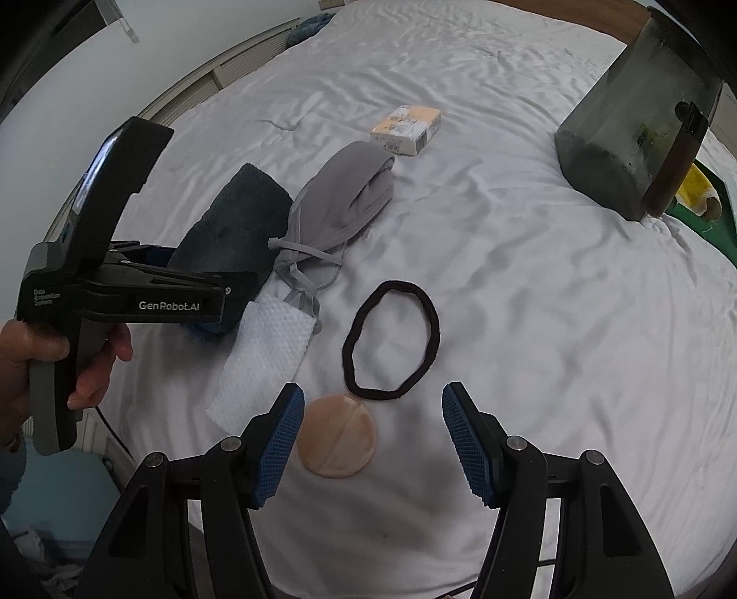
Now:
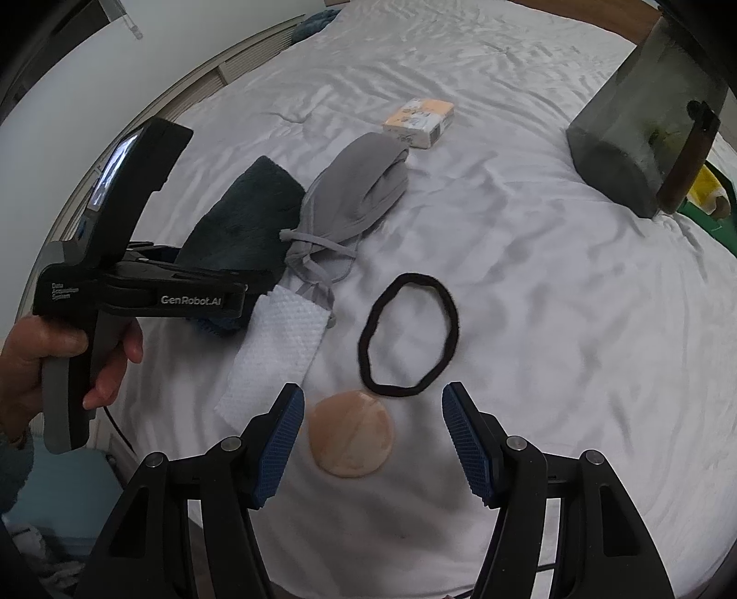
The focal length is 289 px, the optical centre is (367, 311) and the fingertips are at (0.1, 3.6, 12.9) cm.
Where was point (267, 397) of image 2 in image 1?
[257, 401]
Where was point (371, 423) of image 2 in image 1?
[355, 426]
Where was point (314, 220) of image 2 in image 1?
[301, 228]
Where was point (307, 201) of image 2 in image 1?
[294, 209]
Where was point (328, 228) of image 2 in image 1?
[314, 237]
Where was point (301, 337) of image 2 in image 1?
[289, 343]
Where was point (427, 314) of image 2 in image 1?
[409, 320]
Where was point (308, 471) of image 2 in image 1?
[295, 472]
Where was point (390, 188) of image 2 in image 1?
[375, 196]
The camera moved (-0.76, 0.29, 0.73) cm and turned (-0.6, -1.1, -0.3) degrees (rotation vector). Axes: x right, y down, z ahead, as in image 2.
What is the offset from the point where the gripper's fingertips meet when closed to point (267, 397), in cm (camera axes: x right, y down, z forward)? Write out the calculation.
In image 1: (257, 401)
Lens distortion: small
Corrected for the turn = (257, 401) rotated by (0.6, 1.1, 0.3) degrees = (263, 397)
Parallax in x = 263 - 267 = -4 px, too small to triangulate
Estimated depth ≈ 17.5 cm
Right of the camera ≈ -6.6 cm
Down from the camera ≈ 5.6 cm
From the fingertips = (right, down, depth) - fingertips = (-6.6, 5.6, 17.5) - (0.1, 3.6, 12.9) = (-6.7, 2.0, 4.6) cm
Between the fingers? no
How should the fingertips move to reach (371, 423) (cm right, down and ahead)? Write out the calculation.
In image 1: (355, 426)
Lens distortion: too large to triangulate
Estimated depth ≈ 16.5 cm
Right of the camera ≈ 0.2 cm
Down from the camera ≈ 6.7 cm
From the fingertips = (right, down, depth) - fingertips = (0.2, 6.7, 16.5) - (0.1, 3.6, 12.9) = (0.1, 3.1, 3.6) cm
Between the fingers? no
